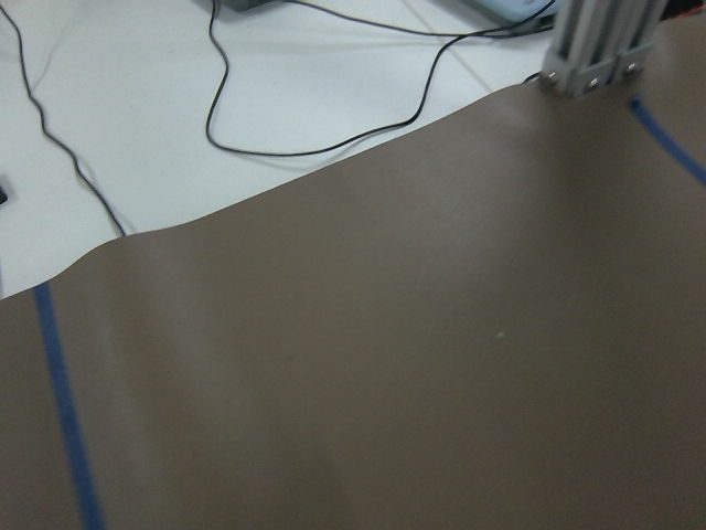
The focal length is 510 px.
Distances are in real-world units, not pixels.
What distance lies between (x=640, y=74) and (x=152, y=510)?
0.42m

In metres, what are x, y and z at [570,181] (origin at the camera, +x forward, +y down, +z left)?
(0.330, -0.055, -0.140)

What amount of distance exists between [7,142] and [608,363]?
0.61m

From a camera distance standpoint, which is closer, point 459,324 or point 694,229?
point 459,324

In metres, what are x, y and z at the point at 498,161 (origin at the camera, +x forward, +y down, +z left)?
(0.343, -0.071, -0.097)

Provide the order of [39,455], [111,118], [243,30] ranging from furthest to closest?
[243,30]
[111,118]
[39,455]

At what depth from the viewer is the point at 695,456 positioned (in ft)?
0.79

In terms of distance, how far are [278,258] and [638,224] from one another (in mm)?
220

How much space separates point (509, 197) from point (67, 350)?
28.2cm

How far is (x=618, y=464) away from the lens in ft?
0.79

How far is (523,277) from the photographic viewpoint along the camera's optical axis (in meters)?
0.30

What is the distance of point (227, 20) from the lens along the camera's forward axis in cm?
62.6

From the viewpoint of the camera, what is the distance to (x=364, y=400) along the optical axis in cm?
26.6

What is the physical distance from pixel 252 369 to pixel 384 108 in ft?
1.11

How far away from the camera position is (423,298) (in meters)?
0.29

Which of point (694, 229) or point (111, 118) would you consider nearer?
point (694, 229)

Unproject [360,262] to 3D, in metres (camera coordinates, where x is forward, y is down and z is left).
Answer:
(0.311, -0.003, -0.004)

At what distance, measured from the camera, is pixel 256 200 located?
344mm

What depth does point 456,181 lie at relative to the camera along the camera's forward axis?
33.7cm

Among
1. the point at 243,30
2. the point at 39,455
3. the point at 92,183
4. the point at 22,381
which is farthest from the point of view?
the point at 243,30

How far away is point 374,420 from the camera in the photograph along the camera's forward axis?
0.855 ft

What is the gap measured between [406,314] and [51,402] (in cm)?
20.1

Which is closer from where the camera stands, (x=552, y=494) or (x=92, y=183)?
(x=552, y=494)
